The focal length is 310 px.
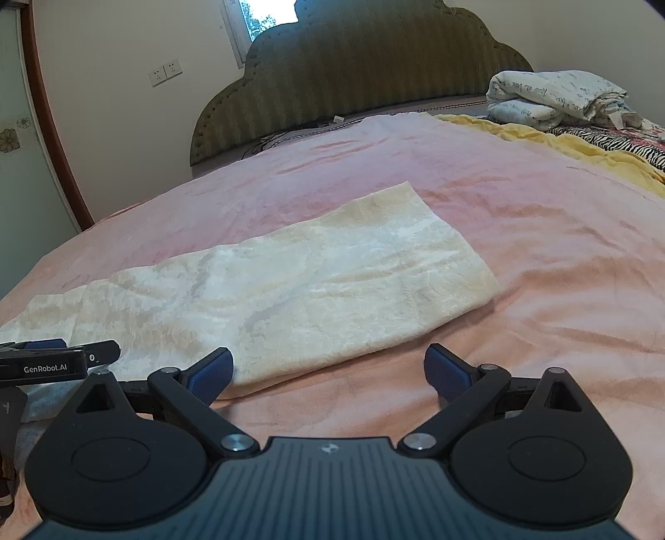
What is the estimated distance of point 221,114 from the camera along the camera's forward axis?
1284 millimetres

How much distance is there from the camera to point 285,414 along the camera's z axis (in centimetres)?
14.2

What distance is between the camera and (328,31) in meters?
1.175

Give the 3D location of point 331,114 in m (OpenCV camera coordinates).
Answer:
(-0.009, -0.823, 1.395)

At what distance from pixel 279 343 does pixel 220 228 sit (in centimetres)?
26.9

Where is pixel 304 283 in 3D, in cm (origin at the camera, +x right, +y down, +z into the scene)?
(-1.9, 0.1, 20.5)

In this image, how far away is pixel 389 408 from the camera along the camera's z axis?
13.1 cm

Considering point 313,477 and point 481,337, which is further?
point 481,337

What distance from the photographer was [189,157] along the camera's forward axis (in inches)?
54.32

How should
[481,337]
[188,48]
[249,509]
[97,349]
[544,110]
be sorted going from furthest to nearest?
[188,48]
[544,110]
[97,349]
[481,337]
[249,509]

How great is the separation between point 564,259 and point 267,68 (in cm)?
153.2

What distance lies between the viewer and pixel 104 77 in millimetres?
1045

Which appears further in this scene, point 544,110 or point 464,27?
point 464,27

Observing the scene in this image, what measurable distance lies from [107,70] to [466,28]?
198.2 cm

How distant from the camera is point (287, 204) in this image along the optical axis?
0.387 m

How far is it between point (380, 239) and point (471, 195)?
122 mm

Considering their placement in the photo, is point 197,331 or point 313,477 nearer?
point 313,477

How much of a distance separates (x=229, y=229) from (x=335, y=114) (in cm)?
128.0

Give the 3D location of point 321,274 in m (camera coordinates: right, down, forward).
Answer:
(-0.007, -0.004, 0.205)

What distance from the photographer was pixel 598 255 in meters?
0.151

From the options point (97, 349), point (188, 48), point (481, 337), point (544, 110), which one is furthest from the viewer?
point (188, 48)

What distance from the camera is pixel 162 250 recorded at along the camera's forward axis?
387 mm

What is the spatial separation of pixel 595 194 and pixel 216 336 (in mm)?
349
